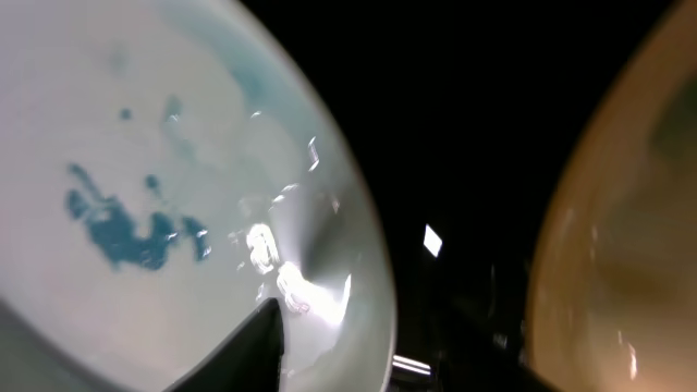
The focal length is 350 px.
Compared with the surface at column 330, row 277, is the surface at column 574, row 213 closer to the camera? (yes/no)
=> Yes
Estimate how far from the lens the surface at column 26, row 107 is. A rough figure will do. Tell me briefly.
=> Approximately 114 mm.
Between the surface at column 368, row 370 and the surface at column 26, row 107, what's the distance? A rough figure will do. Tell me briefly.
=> 141 mm
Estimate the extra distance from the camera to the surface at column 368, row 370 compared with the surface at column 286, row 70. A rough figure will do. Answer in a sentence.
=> I'd say 24 mm.
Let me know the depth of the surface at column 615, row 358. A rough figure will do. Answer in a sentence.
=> The depth is 89 mm.
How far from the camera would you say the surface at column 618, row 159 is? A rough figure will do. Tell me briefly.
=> Depth: 75 mm.
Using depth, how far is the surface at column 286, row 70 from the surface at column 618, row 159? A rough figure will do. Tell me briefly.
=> roughly 79 mm
